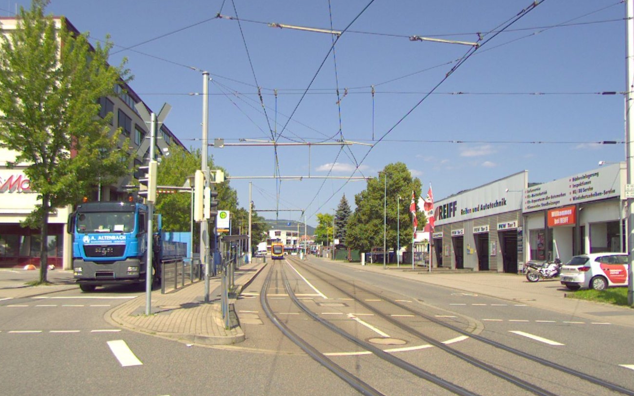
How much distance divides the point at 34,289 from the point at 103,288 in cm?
217

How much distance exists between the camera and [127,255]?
50.4 feet

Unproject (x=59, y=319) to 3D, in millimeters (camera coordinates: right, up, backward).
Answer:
(-5054, -2268, -8767)

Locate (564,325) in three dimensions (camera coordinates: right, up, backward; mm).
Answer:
(5258, -2653, -10706)

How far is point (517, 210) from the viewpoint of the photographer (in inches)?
1345

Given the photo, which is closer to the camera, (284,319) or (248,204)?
(284,319)

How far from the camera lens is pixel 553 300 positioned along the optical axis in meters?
16.4

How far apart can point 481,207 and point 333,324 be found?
32758mm

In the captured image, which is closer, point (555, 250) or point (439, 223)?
point (555, 250)

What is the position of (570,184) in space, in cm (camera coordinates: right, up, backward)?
(1383, 65, -2822)

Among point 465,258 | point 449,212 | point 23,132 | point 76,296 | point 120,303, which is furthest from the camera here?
point 449,212

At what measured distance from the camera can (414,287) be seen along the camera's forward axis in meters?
21.6

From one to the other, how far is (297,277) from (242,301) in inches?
463

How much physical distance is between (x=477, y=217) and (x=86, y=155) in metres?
32.0

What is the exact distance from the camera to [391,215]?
58956 mm

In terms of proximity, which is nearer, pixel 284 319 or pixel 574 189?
pixel 284 319

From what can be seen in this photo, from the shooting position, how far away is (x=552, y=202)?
1181 inches

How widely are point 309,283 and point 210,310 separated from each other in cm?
1069

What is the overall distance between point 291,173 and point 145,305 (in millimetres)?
13722

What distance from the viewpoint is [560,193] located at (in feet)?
95.1

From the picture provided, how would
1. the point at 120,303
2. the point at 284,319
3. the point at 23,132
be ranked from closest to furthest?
the point at 284,319
the point at 120,303
the point at 23,132

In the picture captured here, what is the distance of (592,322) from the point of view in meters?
11.5

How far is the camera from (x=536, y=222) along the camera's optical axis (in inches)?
1262
